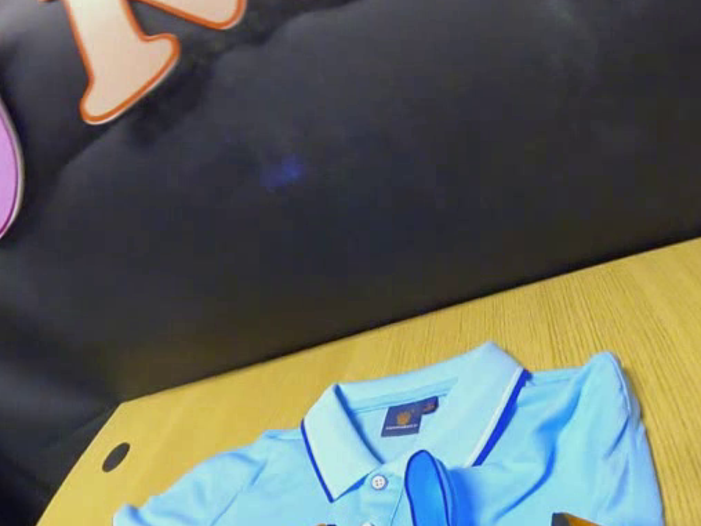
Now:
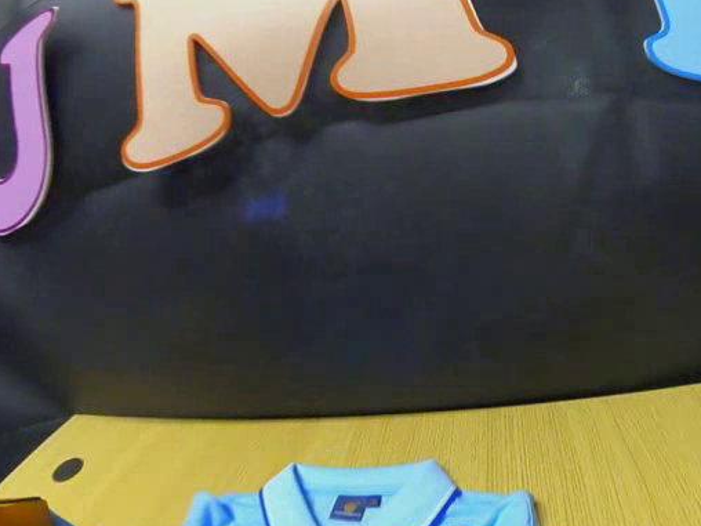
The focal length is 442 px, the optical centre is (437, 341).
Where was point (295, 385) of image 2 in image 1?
[325, 303]
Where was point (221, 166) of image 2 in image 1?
[184, 93]
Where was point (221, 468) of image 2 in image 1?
[260, 410]
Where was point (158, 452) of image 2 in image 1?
[200, 413]
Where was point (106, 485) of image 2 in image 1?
[151, 459]
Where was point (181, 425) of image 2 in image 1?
[221, 381]
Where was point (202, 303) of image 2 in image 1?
[203, 236]
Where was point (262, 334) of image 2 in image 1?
[274, 253]
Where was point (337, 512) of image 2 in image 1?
[389, 428]
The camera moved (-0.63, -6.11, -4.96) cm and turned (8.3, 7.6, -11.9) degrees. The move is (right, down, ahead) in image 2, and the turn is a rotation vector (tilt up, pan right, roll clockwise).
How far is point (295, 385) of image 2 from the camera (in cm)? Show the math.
Same point in image 1: (325, 303)
Lens distortion: too large to triangulate
Estimated depth: about 43.6 cm
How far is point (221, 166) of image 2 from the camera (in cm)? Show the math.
Same point in image 1: (184, 93)
Lens distortion: too large to triangulate
Estimated depth: about 31.0 cm
